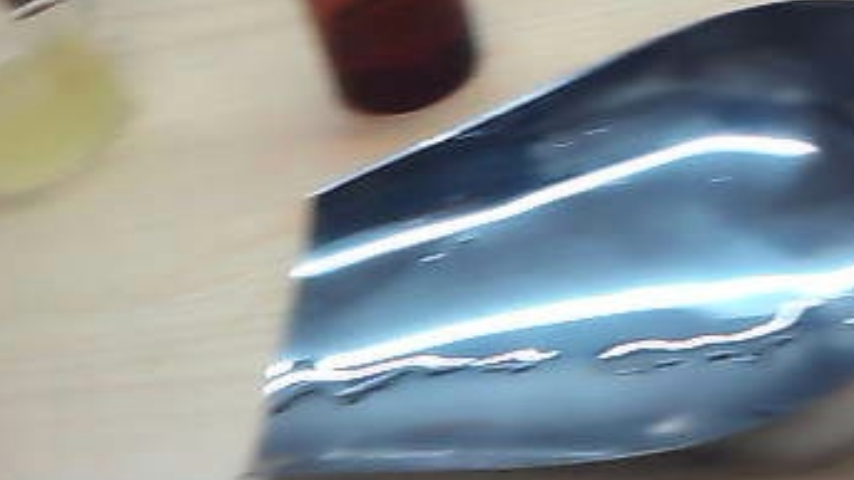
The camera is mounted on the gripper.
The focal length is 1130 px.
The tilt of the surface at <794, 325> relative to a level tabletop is 9°.
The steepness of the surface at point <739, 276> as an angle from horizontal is 30°.
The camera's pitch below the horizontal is 40°.
